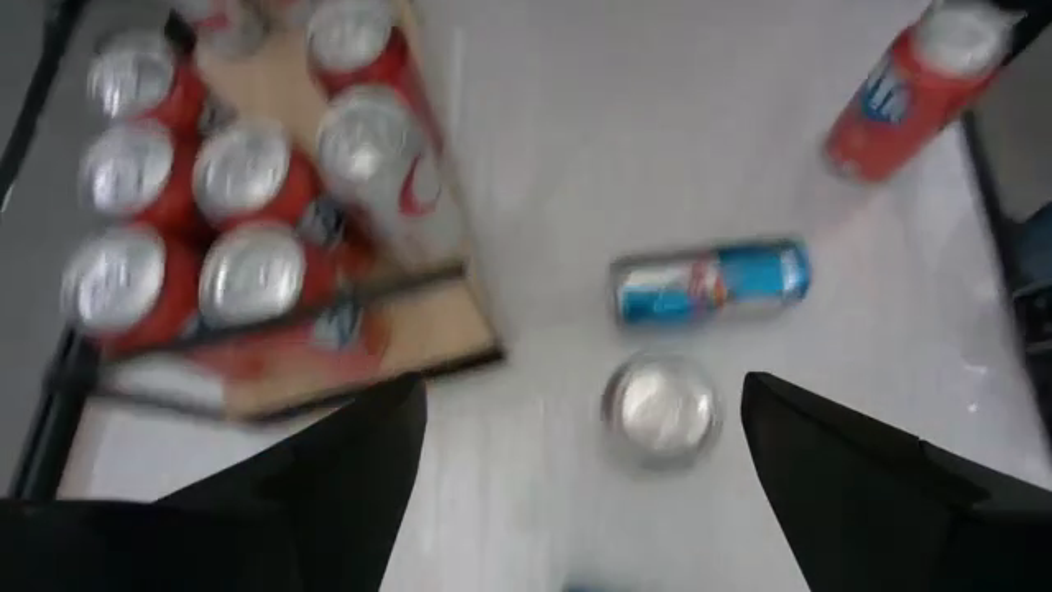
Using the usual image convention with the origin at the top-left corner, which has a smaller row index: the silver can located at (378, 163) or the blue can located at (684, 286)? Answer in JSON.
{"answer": "the silver can"}
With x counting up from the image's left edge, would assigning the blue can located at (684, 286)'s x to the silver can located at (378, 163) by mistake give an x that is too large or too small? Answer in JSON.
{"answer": "too large"}
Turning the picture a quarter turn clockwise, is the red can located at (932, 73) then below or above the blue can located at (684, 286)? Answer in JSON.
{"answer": "below"}
